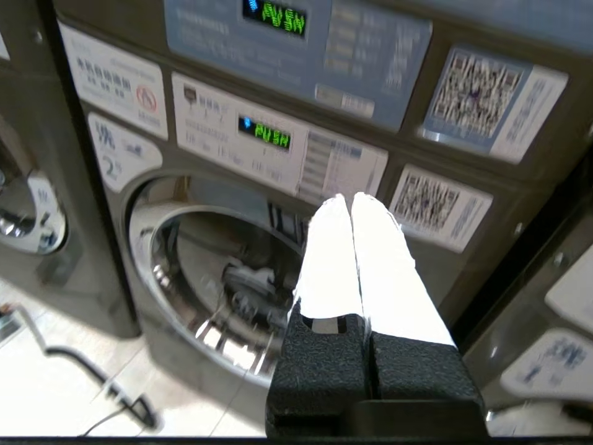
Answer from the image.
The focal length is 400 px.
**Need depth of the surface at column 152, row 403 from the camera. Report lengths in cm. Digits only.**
115.0

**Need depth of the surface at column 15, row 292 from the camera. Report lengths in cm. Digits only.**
132.2

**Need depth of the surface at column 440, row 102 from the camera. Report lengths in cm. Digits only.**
37.2

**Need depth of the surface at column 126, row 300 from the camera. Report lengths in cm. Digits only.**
111.6

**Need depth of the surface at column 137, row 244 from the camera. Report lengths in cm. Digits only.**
80.2

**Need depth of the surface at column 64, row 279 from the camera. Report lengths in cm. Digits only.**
111.4

